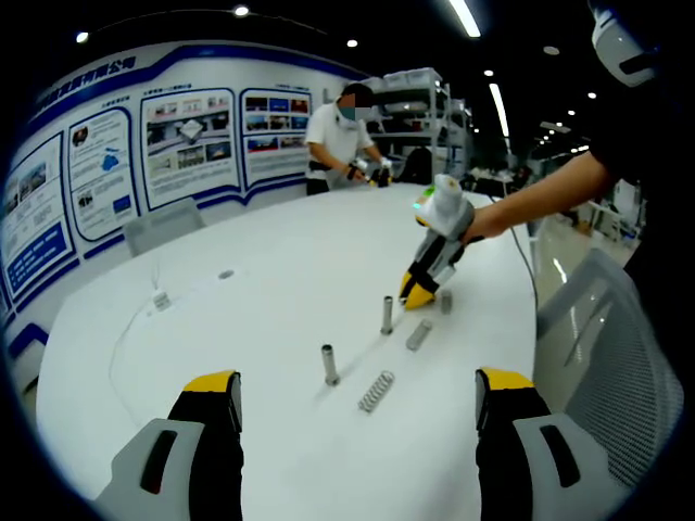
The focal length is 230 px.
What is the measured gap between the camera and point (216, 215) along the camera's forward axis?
1908 millimetres

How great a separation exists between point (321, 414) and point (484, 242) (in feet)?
2.056

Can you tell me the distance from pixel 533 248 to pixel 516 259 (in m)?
0.501

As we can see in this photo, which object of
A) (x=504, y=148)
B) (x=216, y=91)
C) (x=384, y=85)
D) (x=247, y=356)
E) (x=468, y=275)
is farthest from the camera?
(x=504, y=148)

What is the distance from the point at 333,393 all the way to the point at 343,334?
0.318 ft

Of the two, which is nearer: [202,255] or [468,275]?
[468,275]

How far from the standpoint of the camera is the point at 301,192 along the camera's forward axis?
2.665 m

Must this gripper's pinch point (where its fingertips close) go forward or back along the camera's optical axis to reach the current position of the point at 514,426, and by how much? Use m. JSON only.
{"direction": "back", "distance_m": 0.066}

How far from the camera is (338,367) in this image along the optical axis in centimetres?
26.0

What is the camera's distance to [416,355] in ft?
0.891

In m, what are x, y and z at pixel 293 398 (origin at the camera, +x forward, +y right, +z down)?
(0.218, -0.067, 0.147)

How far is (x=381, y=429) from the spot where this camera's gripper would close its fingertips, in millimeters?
126

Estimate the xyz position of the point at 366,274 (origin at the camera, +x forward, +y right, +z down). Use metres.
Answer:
(0.462, 0.025, 0.016)

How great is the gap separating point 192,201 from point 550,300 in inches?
54.46

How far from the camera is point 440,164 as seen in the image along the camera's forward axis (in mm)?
2175

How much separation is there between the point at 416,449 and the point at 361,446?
0.053 m

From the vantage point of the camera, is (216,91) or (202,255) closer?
(202,255)

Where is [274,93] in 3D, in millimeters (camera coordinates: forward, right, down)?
(1877, -869, -1873)

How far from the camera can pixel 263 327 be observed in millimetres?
325

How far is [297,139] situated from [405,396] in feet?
9.101

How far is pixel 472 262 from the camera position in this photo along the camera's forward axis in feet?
1.624

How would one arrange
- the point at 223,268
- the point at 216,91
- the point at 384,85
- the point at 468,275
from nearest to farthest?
the point at 468,275, the point at 223,268, the point at 216,91, the point at 384,85

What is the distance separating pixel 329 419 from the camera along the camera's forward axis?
0.644ft

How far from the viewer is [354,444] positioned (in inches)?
6.71

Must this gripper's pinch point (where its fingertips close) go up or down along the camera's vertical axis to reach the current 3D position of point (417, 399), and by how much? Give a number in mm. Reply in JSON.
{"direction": "down", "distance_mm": 86}

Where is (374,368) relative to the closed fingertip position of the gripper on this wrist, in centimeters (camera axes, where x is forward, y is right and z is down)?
(14.2, 2.0, 6.5)
